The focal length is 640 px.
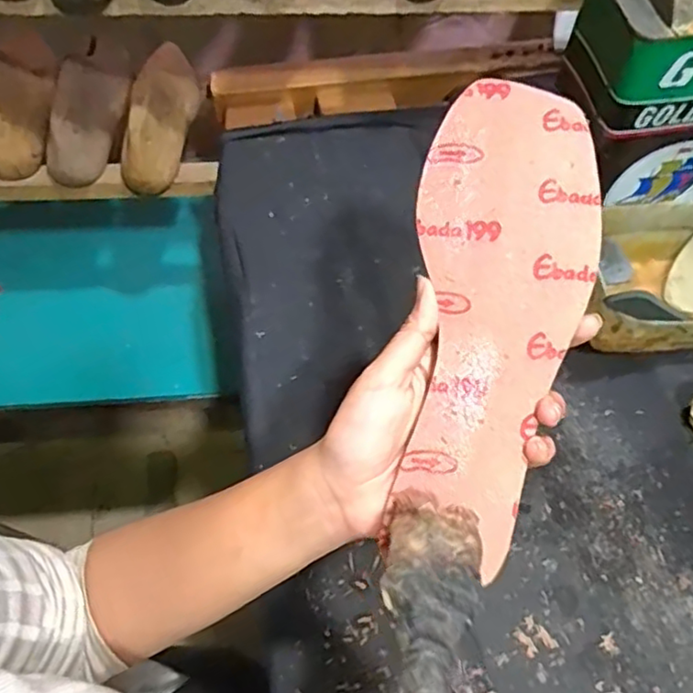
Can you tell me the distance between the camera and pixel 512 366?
0.29 meters

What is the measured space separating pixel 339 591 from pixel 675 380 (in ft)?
1.12

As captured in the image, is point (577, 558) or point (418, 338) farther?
point (577, 558)

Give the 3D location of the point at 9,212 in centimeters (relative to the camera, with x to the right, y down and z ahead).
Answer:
(-51.3, -20.5, 97.6)

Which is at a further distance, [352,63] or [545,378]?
[352,63]

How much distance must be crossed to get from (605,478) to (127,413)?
3.222 ft

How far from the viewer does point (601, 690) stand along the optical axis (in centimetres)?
43.1

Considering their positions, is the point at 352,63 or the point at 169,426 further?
the point at 169,426

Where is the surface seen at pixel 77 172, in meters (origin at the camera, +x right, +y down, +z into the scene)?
(-0.281, -0.181, 0.669)

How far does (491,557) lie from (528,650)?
0.640 feet

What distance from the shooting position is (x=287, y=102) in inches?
29.20

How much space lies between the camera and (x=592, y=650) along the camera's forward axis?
1.453 ft

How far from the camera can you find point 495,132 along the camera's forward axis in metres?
0.31

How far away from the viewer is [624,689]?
1.431 ft

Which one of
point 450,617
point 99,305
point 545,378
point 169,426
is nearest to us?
point 450,617

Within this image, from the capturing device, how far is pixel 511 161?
30.8cm

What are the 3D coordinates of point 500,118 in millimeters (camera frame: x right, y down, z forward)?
(76, -112, 314)

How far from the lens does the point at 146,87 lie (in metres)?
0.67

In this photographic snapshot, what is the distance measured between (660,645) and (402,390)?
332mm

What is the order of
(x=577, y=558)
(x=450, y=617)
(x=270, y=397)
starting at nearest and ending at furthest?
(x=450, y=617)
(x=577, y=558)
(x=270, y=397)

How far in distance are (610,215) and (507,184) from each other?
1.037 feet

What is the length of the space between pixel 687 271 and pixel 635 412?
0.477 ft

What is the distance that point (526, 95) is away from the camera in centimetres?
31.4
